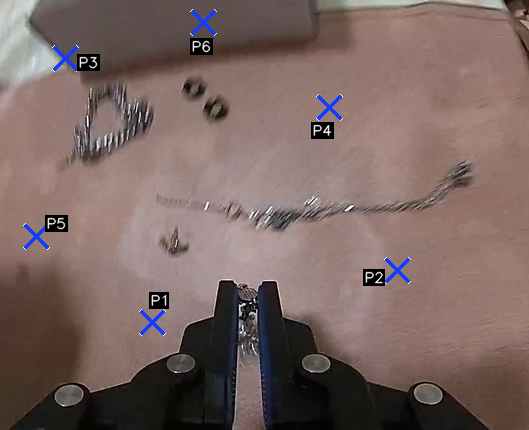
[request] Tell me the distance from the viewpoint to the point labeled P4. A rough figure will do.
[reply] Looks like 187 millimetres.
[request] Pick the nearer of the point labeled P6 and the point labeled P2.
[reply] the point labeled P2
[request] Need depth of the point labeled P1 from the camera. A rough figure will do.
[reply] Maybe 170 millimetres.
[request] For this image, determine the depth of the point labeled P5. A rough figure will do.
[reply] Roughly 200 millimetres.
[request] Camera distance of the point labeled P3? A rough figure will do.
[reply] It's 223 millimetres away.
